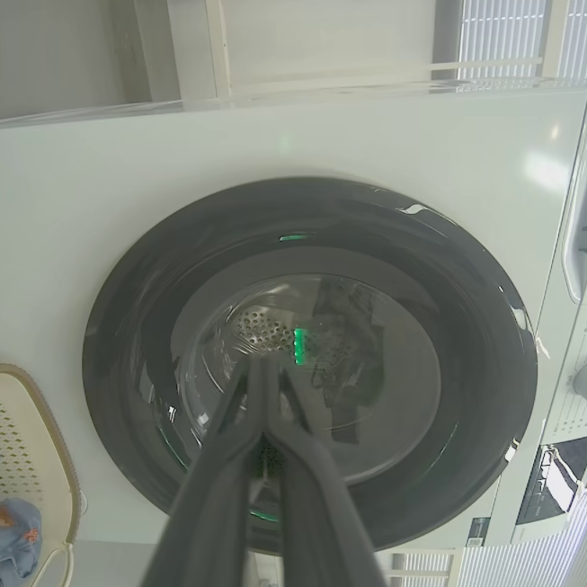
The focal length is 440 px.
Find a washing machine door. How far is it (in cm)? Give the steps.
Location: (132, 332)
Edge pixels: (88, 318), (532, 392)
Size in pixels = √((532 − 88)² + (392 − 318)²) = 450 px
Real size ≈ 45.7 cm
Distance = focal length × real size / size in pixels = 440 × 45.7 / 450 = 44.7 cm
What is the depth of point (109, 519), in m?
0.66
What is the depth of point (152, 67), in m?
1.06
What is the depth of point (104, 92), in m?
1.00
